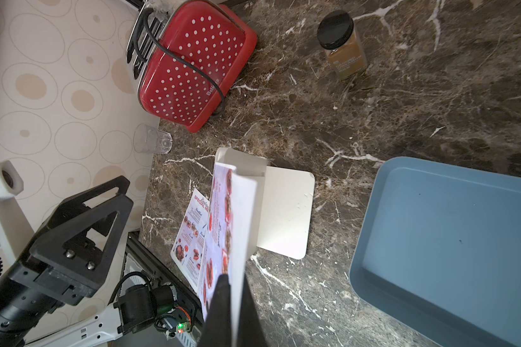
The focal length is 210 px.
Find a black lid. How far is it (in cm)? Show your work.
Pixel: (335, 28)
Endpoints: (323, 18), (346, 41)
Span in the image = sqrt((346 - 323)^2 + (41 - 18)^2) = 33 px
Real span: about 4.4 cm
Distance = focal length * real span / span in the image = 210 * 4.4 / 33 = 28.0 cm
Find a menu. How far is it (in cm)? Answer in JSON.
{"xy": [187, 250], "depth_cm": 58.0}
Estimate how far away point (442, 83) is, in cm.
28.5
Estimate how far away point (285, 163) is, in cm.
41.9
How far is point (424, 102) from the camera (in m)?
0.295
